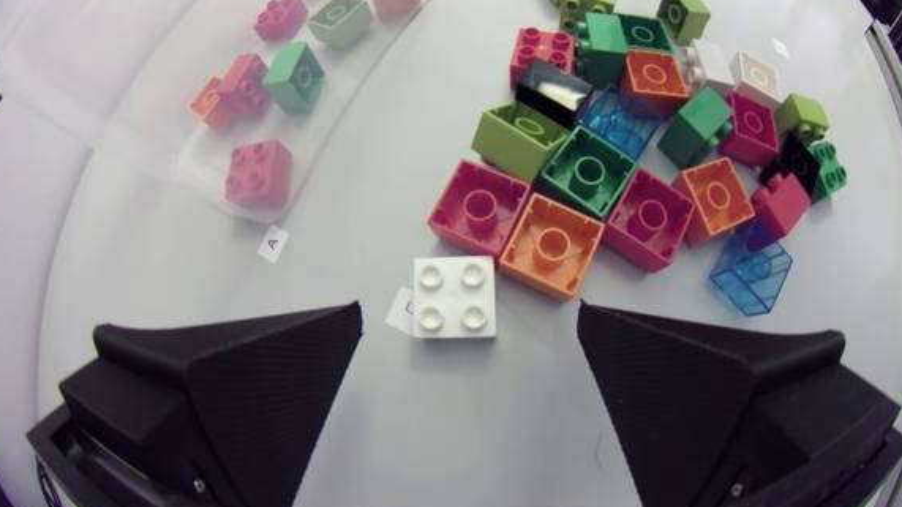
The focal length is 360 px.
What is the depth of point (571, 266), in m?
0.135
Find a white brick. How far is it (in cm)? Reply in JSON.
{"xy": [457, 297], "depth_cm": 13.3}
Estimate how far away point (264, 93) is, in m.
0.126
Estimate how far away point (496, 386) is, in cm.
13.8
